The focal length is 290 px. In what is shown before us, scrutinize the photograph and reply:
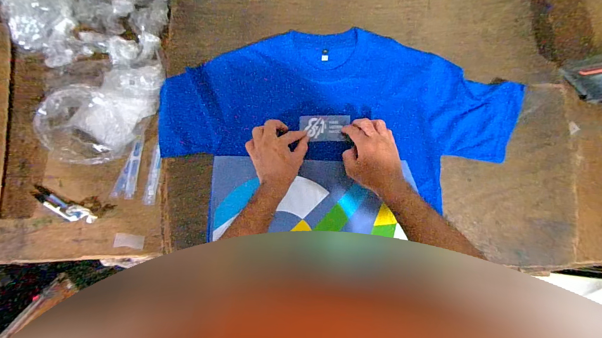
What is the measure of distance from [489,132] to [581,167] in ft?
0.585

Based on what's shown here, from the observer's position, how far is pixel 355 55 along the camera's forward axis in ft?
1.955

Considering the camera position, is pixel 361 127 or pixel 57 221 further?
pixel 57 221

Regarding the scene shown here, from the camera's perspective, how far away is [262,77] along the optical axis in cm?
60.0

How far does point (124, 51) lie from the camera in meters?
0.637

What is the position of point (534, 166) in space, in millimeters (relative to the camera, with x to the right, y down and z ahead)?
(449, -5, 558)

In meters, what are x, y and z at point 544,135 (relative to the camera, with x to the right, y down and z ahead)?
(0.470, -0.064, 0.560)

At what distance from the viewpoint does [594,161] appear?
54.3cm

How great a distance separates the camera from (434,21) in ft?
1.956

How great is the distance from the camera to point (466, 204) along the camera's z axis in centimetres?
56.1

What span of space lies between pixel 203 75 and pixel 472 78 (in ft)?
1.808

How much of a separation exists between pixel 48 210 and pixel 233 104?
46.5 centimetres

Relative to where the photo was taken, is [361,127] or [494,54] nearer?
[361,127]

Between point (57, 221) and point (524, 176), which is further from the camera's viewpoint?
point (57, 221)

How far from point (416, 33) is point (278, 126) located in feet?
1.139

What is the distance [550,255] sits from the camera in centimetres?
54.4

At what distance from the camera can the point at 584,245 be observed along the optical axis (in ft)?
1.767

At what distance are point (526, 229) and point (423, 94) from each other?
321 mm

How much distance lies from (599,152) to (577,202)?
10.3 centimetres

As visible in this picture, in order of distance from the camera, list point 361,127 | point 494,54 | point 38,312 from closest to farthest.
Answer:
point 361,127, point 494,54, point 38,312

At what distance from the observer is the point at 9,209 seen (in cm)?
61.7

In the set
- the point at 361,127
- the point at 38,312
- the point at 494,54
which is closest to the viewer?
the point at 361,127

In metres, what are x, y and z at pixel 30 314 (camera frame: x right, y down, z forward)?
(-0.801, 0.432, 0.860)
